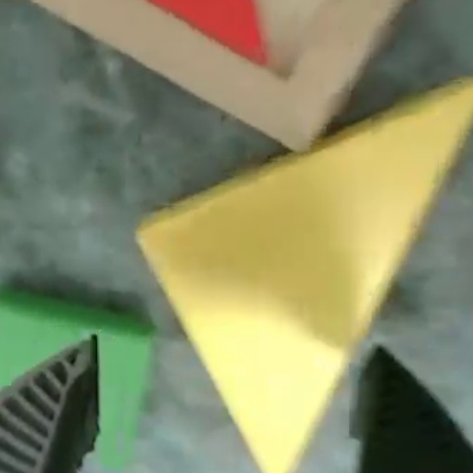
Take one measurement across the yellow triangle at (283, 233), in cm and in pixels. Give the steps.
Actual size ≈ 4.1 cm
Edge pixels: (206, 193), (388, 288)
Apparent size = √((388 - 206)² + (288 - 193)²) = 205 px
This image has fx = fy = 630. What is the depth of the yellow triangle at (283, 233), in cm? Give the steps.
Depth = focal length · actual size / apparent size = 630 · 4.1 / 205 = 12.6 cm
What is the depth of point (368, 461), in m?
0.089
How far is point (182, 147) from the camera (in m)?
0.127
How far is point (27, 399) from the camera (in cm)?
10.3
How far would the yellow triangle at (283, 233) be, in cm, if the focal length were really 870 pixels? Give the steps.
Depth = focal length · actual size / apparent size = 870 · 4.1 / 205 = 17.4 cm
